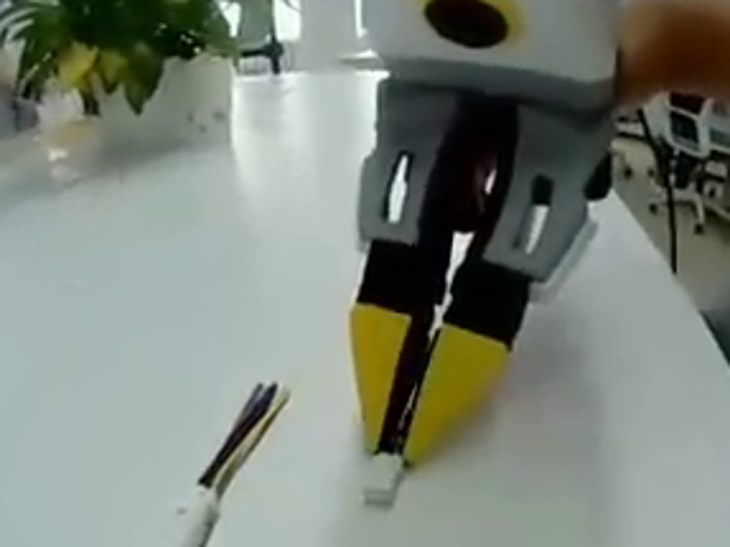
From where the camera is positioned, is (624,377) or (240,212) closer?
(624,377)

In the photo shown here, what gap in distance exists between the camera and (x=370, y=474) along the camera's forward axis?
16.3 cm

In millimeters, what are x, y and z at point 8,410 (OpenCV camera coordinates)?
(-164, 52, 203)

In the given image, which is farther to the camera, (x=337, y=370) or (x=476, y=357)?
(x=337, y=370)

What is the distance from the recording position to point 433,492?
16.0cm

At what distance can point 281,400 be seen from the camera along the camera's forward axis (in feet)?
0.667

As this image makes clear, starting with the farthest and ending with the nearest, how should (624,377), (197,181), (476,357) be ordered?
(197,181), (624,377), (476,357)

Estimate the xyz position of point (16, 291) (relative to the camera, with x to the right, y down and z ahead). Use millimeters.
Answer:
(-242, -3, 321)

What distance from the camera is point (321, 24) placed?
4769mm

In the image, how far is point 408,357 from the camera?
0.559 ft

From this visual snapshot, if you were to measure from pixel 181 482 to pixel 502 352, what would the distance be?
114mm

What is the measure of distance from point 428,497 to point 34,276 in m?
0.327

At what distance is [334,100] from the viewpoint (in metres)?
0.991

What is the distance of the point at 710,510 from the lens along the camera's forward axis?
14.7 cm

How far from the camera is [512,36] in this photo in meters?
0.133

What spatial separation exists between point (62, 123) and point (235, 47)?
25.3cm

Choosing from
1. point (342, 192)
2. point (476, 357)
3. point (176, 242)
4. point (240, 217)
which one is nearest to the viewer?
point (476, 357)

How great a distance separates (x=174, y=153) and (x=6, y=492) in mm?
552

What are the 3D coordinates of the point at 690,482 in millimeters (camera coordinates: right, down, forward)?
(120, 68, 159)

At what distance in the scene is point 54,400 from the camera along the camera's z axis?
20.7cm

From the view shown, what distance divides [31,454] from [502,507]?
7.11 inches

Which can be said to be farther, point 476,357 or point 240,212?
point 240,212

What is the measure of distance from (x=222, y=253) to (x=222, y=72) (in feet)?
1.419
